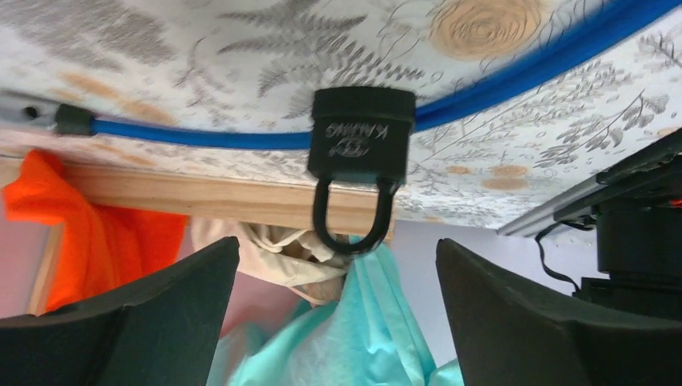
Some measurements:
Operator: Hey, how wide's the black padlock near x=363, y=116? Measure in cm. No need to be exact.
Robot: Approximately 5 centimeters.
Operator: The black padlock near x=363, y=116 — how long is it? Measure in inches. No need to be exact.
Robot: 3 inches end to end.
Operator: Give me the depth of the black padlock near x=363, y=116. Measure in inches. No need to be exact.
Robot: About 7 inches from the camera.
